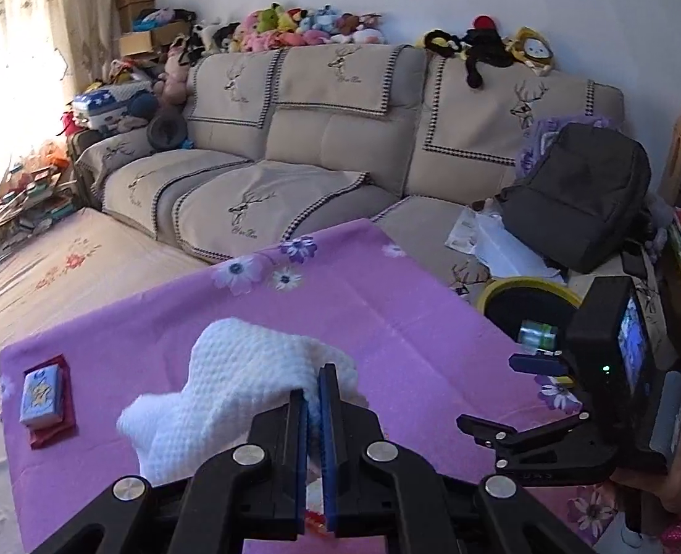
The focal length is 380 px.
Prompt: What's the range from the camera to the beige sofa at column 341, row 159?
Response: 1.53 metres

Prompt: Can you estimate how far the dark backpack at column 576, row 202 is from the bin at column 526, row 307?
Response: 0.41 metres

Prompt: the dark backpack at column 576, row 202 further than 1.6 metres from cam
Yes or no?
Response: no

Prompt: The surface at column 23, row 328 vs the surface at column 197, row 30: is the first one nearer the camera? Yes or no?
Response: yes

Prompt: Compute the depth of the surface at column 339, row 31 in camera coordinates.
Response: 1.52 metres

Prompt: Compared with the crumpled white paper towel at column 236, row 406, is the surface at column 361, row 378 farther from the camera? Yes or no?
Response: yes

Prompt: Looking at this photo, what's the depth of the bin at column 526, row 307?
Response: 0.64 metres

